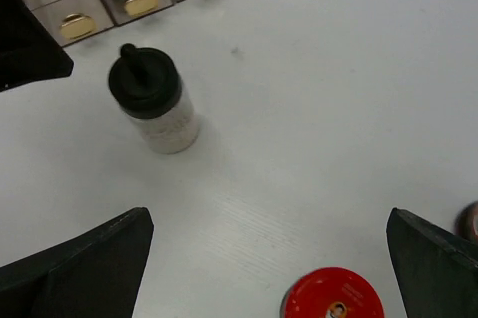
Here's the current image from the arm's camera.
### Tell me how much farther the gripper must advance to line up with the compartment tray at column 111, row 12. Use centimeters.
35.7 centimeters

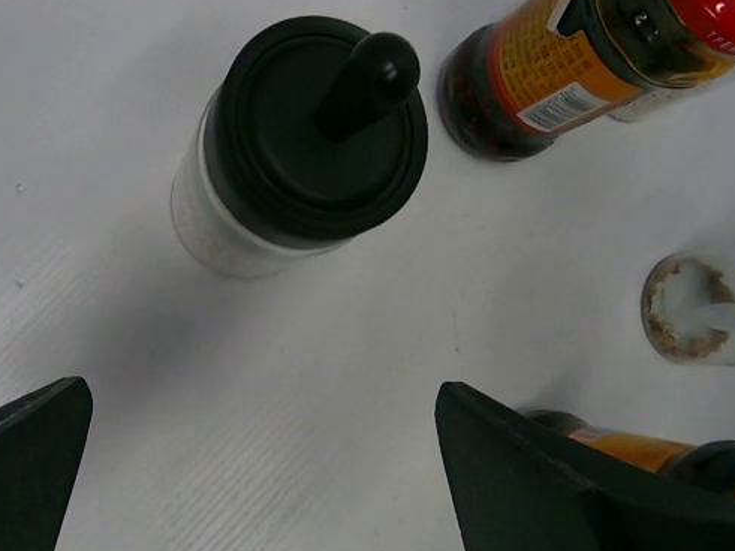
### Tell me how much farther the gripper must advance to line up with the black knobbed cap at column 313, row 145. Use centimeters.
4.9 centimeters

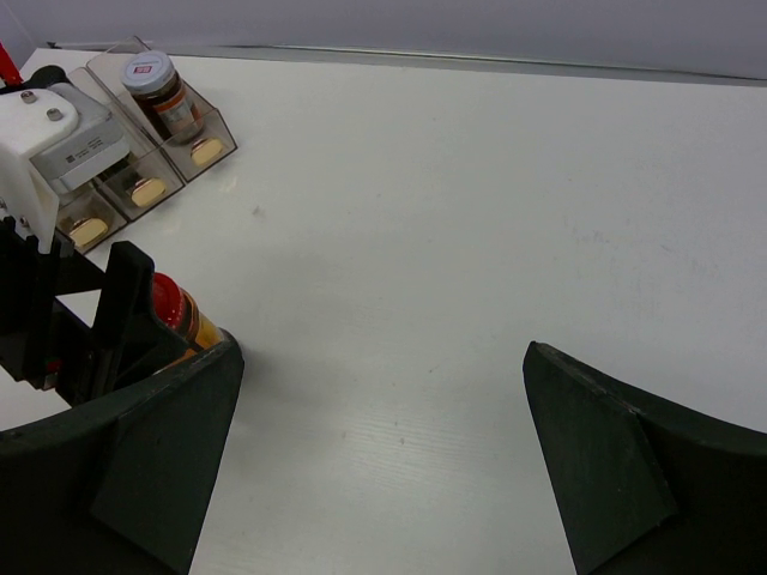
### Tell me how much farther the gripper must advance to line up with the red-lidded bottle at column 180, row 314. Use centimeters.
12.9 centimeters

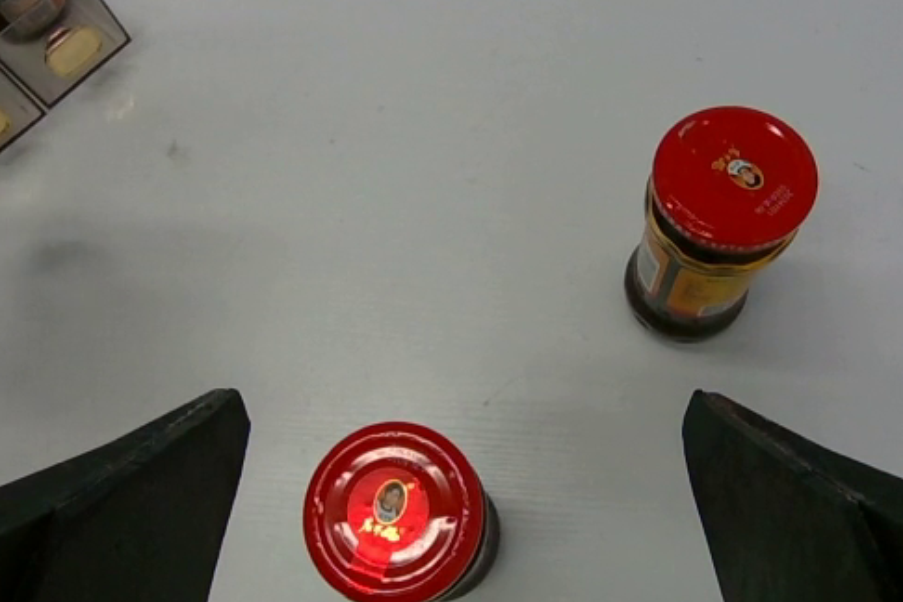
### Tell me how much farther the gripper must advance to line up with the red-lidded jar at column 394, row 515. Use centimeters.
3.1 centimeters

